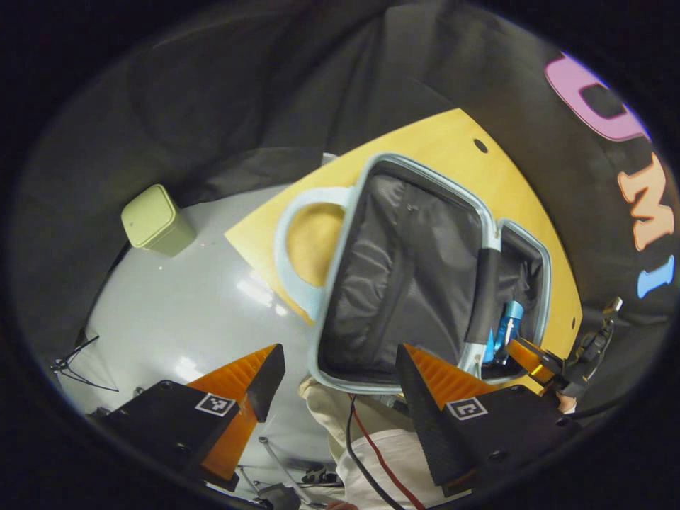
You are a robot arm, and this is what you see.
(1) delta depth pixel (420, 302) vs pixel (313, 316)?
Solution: Approximately 3.9 cm.
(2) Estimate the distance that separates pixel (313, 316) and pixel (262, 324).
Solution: That's roughly 76.3 cm.
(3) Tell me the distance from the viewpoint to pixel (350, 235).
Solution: It's roughly 23.5 cm from the lens.
